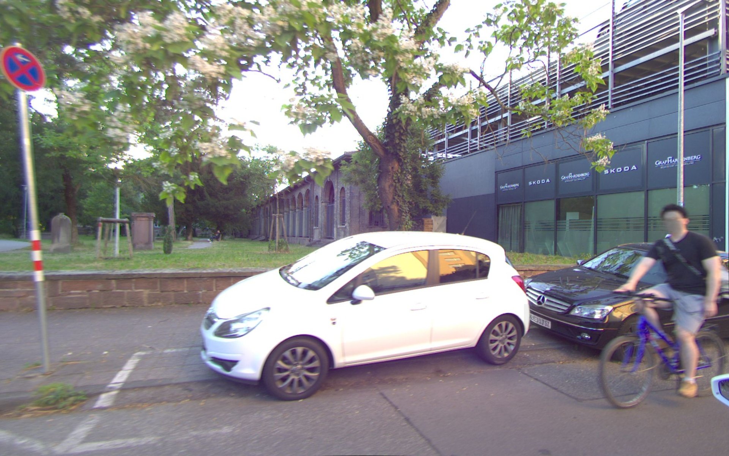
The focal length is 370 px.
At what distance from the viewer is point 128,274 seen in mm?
6396

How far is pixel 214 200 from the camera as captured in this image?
40201 mm

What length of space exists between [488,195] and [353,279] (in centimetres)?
1688

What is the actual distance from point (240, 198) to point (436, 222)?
1069 inches

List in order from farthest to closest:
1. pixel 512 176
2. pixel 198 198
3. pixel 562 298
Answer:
pixel 198 198
pixel 512 176
pixel 562 298

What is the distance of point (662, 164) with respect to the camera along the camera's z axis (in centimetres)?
1183

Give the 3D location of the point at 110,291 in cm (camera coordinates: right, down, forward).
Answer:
(-441, 99, 642)

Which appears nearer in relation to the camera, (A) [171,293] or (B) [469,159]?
(A) [171,293]

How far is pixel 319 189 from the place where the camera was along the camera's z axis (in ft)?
93.9

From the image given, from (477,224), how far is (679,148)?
31.2 ft

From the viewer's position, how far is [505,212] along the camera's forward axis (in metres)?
21.1

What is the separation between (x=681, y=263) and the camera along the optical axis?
3.90 metres

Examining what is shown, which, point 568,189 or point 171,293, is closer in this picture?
point 171,293

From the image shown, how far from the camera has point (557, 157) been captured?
15345mm

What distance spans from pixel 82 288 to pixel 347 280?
209 inches

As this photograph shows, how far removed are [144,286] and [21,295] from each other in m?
1.77

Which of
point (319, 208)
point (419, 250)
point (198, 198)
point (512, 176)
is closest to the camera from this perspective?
point (419, 250)

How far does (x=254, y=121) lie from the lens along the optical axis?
158 inches

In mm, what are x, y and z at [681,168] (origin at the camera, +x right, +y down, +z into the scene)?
(9545, -1827, 11363)

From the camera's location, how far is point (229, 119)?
359 centimetres

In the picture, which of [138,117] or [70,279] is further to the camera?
[70,279]

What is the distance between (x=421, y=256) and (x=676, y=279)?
2.65 meters

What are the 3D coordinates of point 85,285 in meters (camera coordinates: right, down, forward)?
(-4.78, 0.89, 6.34)
